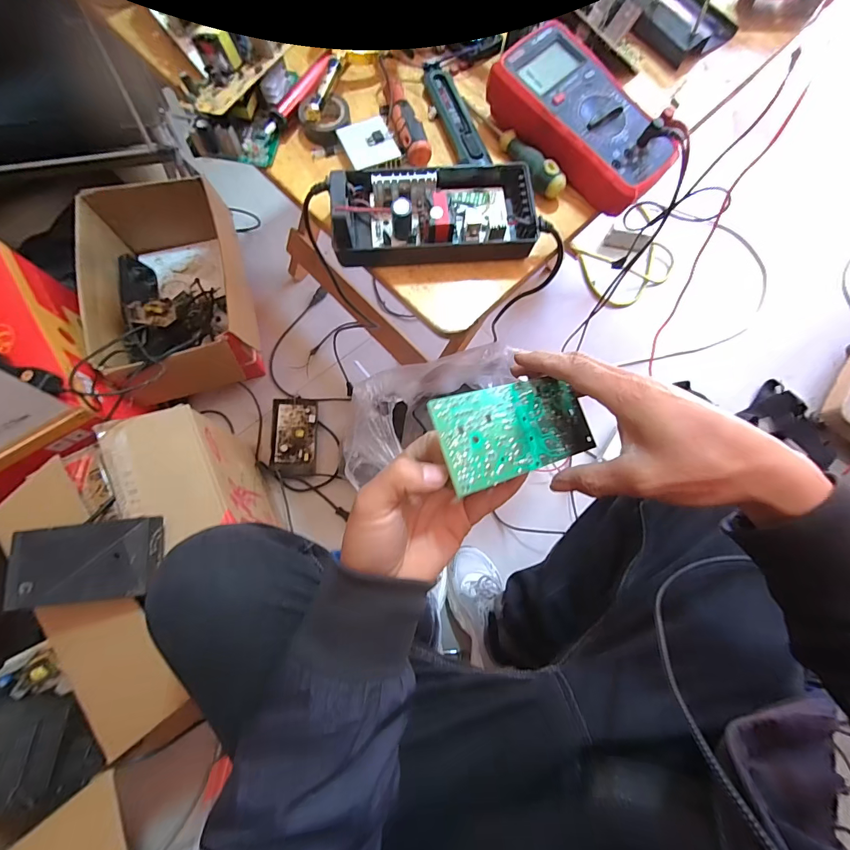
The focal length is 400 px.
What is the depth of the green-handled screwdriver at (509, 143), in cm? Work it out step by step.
Edges: (465, 98), (550, 200)
True size across the view: about 13.1 cm
Size in the image = sqrt((550 - 465)^2 + (200 - 98)^2) = 133 px
Distance from the camera = focal length * true size / size in the image = 400 * 13.1 / 133 = 39.4 cm
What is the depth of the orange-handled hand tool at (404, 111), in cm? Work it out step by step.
Edges: (379, 58), (425, 166)
True size across the view: about 11.6 cm
Size in the image = sqrt((425 - 379)^2 + (166 - 58)^2) = 117 px
Distance from the camera = focal length * true size / size in the image = 400 * 11.6 / 117 = 39.7 cm
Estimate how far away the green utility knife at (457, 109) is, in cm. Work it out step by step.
Edges: (429, 63), (477, 165)
True size across the view: about 11.4 cm
Size in the image = sqrt((477 - 429)^2 + (165 - 63)^2) = 113 px
Distance from the camera = focal length * true size / size in the image = 400 * 11.4 / 113 = 40.4 cm
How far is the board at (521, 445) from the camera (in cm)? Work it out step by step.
Edges: (441, 451), (579, 401)
True size across the view: about 10.9 cm
Size in the image = sqrt((579 - 441)^2 + (451 - 401)^2) = 147 px
Distance from the camera = focal length * true size / size in the image = 400 * 10.9 / 147 = 29.7 cm
